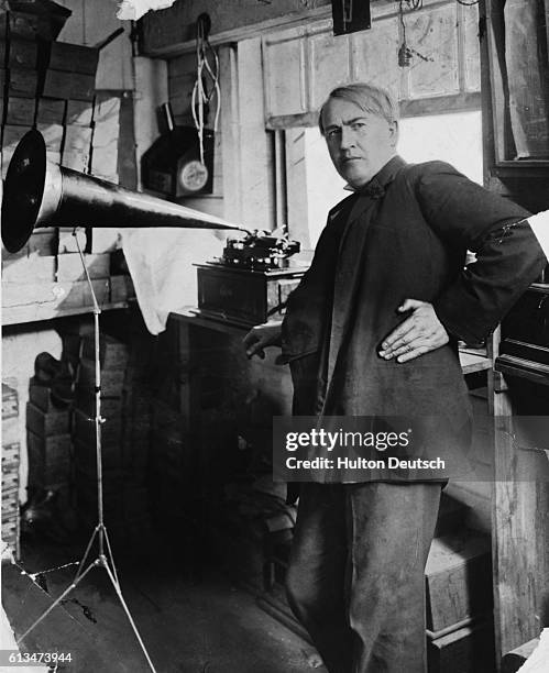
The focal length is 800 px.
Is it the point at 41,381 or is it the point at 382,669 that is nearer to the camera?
the point at 382,669

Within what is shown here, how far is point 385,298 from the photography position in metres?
2.25

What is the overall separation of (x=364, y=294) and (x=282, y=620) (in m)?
1.98

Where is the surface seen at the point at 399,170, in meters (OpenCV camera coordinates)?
(0.36, -0.47, 2.28)

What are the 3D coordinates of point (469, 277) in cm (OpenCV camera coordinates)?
(52, -16, 211)

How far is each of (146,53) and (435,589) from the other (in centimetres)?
347

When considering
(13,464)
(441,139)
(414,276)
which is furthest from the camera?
(13,464)

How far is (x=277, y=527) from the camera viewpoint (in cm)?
367

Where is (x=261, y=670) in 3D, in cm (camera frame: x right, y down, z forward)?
(-5, 138, 328)

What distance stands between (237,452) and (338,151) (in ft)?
8.79

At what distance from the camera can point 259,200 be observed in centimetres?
445

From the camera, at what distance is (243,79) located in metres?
4.34

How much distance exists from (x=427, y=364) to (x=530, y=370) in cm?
34

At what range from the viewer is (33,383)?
4.84 metres

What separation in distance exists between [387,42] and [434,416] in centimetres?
193

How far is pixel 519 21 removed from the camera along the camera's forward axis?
2.35 metres

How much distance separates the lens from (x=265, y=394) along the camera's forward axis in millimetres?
4352

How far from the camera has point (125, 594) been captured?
396 cm

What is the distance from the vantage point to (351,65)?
368 centimetres

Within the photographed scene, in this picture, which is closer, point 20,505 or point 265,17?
point 265,17

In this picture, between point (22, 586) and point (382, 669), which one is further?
point (22, 586)

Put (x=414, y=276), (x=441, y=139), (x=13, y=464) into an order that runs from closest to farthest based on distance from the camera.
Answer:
(x=414, y=276)
(x=441, y=139)
(x=13, y=464)

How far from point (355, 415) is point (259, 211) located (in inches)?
92.7
